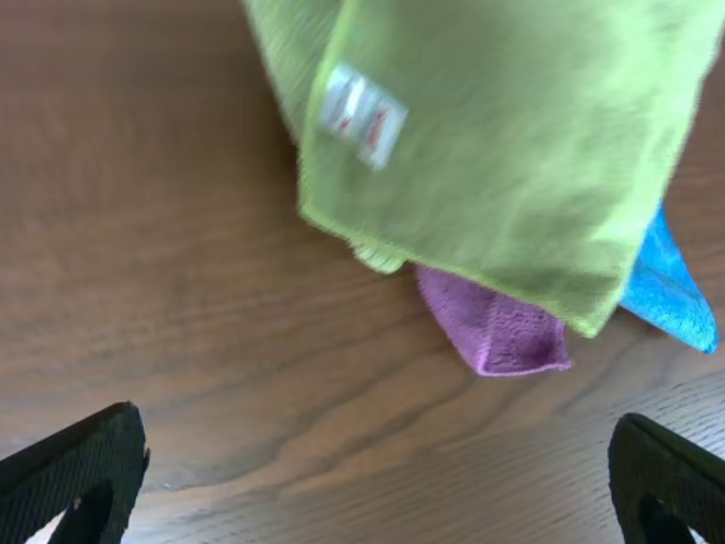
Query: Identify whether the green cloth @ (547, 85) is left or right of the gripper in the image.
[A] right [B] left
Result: A
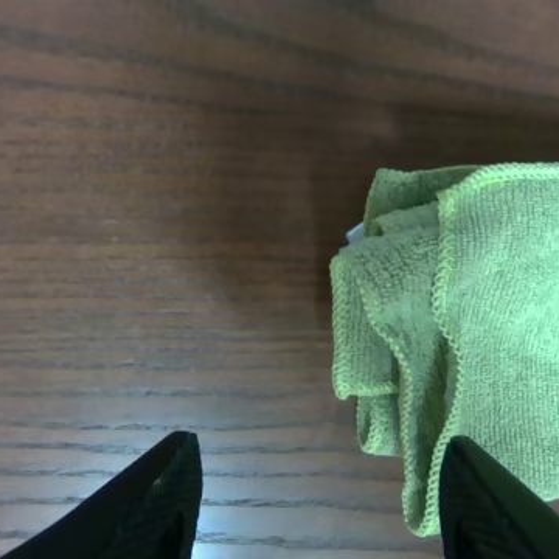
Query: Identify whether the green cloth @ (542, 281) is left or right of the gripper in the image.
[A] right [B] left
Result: A
